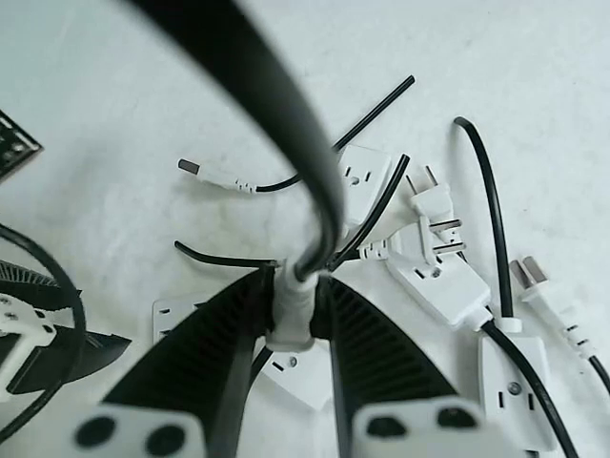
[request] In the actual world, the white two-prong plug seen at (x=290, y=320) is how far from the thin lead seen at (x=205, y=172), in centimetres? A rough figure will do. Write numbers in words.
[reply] eighteen centimetres
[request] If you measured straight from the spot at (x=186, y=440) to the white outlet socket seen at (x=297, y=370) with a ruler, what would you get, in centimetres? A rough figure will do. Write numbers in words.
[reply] sixteen centimetres
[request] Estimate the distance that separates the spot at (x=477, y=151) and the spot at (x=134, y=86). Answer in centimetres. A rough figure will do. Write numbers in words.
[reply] twenty-seven centimetres
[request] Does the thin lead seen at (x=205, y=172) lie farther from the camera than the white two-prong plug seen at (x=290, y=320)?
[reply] yes
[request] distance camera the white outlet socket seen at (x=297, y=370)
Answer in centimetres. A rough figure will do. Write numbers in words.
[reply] twenty-two centimetres
